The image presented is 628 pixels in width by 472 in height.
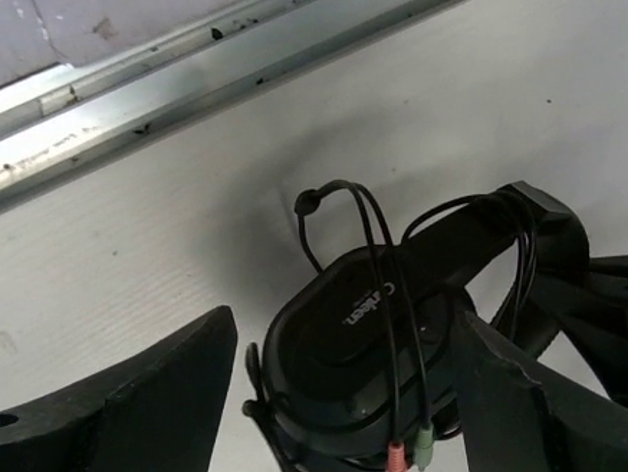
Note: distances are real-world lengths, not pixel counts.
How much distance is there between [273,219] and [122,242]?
76 millimetres

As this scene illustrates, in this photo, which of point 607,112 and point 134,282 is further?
point 607,112

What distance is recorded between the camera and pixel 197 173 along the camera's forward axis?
284 millimetres

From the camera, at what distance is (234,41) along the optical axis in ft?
0.880

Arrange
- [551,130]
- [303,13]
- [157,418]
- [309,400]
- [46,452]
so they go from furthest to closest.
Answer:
[551,130], [303,13], [309,400], [157,418], [46,452]

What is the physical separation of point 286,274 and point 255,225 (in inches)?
1.42

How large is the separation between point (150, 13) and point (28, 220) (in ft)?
0.354

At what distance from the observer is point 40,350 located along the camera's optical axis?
0.291m

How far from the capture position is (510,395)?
88 millimetres

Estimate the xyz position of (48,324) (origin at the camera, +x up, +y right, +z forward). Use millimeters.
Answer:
(-44, -131, 287)

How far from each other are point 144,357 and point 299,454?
0.129 m

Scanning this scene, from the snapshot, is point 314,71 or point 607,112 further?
point 607,112

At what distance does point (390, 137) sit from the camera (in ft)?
1.022

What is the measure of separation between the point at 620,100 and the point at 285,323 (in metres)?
0.280

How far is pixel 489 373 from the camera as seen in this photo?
0.336ft

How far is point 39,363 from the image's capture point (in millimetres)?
293

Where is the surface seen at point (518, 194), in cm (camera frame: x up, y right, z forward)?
(1.9, 9.2, 24.8)

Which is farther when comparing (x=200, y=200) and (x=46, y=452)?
(x=200, y=200)

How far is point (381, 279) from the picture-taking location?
8.56 inches

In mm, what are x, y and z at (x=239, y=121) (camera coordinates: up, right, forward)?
(56, -36, 282)

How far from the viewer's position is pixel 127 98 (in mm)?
262

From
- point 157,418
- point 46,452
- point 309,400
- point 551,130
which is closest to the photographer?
point 46,452

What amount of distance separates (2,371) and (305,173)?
18.1cm
